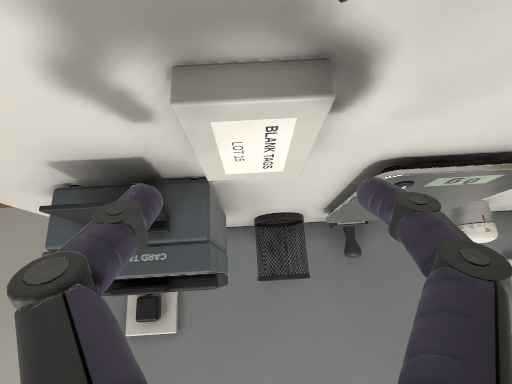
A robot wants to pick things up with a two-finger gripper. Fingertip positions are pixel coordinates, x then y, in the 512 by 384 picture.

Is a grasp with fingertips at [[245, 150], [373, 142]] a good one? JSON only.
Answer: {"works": false, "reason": "finger_hits_object"}

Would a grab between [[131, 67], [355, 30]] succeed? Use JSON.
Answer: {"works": false, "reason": "slips"}

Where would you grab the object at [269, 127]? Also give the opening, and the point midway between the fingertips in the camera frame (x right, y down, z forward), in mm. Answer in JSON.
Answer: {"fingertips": [[176, 130], [328, 122]], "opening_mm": 90, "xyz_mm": [-2, -39, 168]}

